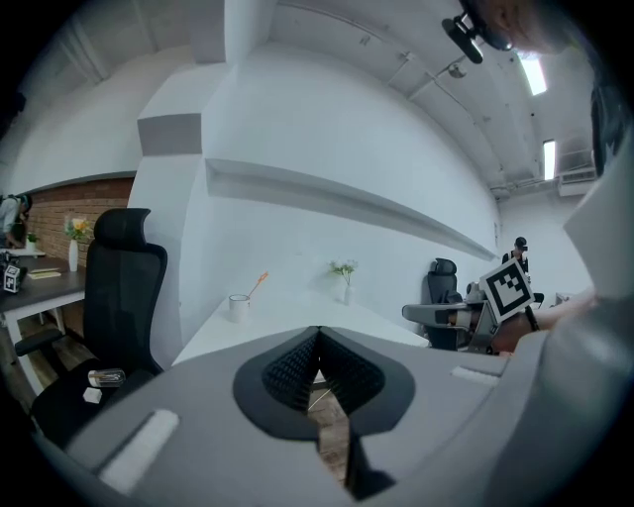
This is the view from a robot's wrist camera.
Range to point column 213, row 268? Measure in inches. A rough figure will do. 29 in, roughly.
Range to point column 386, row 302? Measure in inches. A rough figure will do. 43 in, roughly.
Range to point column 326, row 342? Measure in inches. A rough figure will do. 4 in, roughly.
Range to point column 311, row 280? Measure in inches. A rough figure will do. 36 in, roughly.
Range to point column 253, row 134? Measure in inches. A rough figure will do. 25 in, roughly.
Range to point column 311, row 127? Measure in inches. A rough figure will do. 30 in, roughly.
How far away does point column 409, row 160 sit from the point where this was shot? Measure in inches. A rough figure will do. 41 in.
